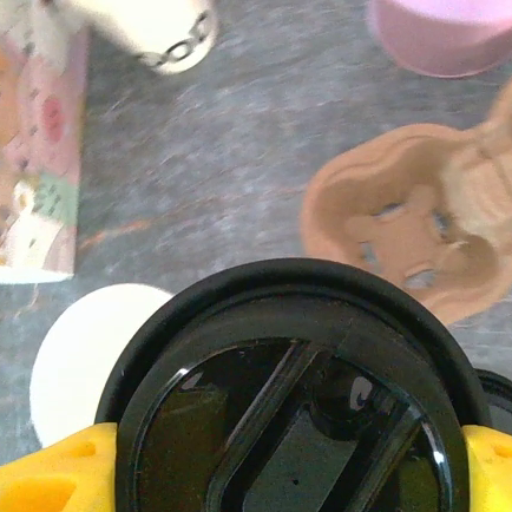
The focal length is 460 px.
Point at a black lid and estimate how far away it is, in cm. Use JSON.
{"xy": [289, 431], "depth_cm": 8.6}
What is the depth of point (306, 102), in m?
0.301
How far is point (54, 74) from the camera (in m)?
0.299
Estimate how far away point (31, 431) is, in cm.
32.2
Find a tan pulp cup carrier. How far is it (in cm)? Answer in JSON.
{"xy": [439, 209], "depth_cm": 27.3}
